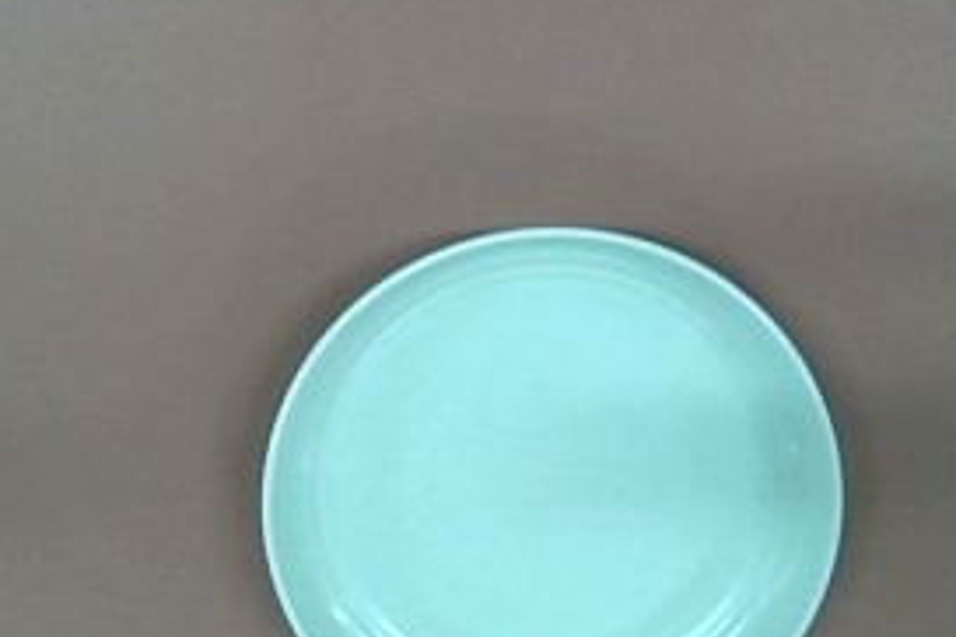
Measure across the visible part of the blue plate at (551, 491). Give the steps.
Actual size ≈ 19.7 cm
Edges: (264, 502), (838, 502)
Size in the image = 838 − 264 = 574 px
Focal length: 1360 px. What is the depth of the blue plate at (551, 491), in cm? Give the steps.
Distance = focal length × actual size / size in the image = 1360 × 19.7 / 574 = 46.7 cm
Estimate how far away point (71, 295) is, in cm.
47.0
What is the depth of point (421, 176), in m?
0.465
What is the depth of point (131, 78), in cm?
45.7
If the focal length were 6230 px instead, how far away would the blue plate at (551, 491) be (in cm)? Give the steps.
Distance = focal length × actual size / size in the image = 6230 × 19.7 / 574 = 213.8 cm
